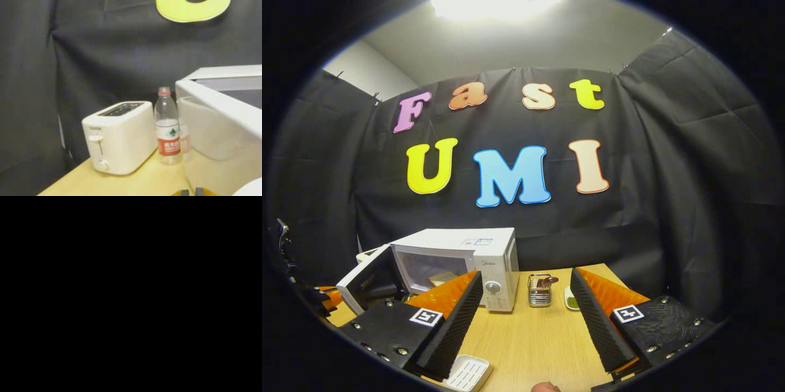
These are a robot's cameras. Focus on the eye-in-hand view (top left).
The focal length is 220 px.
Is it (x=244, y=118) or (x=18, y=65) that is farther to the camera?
(x=18, y=65)

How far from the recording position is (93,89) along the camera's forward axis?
95.4 centimetres

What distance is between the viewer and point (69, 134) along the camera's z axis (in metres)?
1.041

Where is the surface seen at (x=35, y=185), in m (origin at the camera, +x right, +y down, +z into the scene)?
(-0.446, 0.417, 0.798)

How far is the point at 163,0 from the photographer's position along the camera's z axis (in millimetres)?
766

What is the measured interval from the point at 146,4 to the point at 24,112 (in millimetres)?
702

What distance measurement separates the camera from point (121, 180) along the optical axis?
529 mm

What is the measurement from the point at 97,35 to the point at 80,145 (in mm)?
591

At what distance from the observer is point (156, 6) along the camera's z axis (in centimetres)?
78.3

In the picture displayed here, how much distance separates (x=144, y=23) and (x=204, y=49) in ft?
0.885

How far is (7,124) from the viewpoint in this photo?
29.55 inches

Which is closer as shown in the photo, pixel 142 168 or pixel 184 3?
pixel 142 168

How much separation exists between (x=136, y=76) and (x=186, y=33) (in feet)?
0.892

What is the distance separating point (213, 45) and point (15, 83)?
0.806 metres

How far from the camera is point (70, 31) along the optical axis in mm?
925

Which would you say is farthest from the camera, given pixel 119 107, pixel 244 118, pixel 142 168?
pixel 119 107

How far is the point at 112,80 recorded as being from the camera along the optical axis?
89.5cm

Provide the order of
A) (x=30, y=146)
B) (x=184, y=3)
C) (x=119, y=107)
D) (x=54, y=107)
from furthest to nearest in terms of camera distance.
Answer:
1. (x=54, y=107)
2. (x=30, y=146)
3. (x=184, y=3)
4. (x=119, y=107)

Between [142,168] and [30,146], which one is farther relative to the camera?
[30,146]

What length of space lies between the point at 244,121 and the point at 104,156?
45.5 centimetres

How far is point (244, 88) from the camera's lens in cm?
37.3

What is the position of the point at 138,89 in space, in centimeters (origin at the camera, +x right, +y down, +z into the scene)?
(3.1, -3.6, 86.0)

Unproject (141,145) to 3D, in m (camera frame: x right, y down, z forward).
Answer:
(0.024, 0.154, 0.600)
